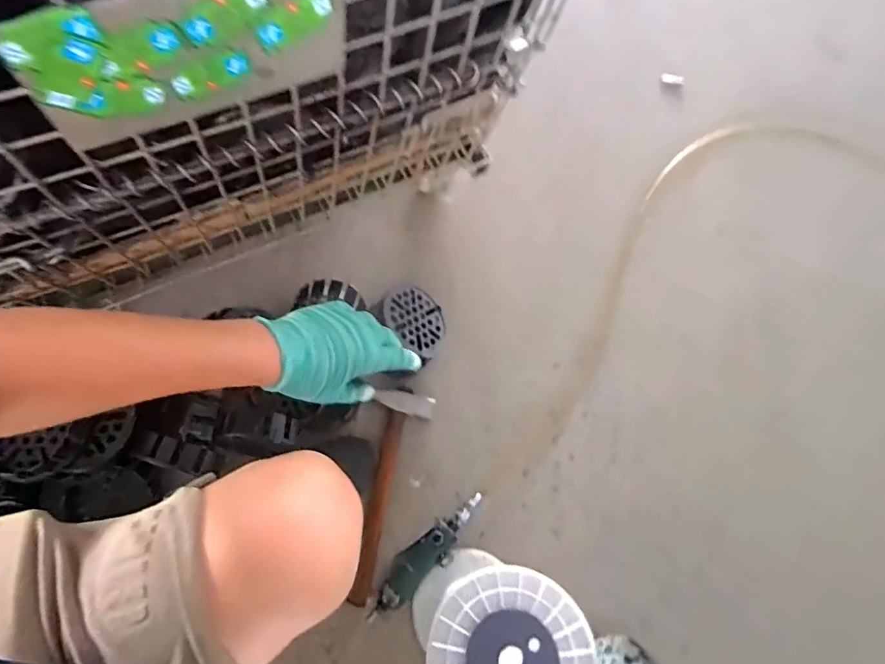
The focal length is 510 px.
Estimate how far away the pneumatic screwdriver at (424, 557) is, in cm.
78.9
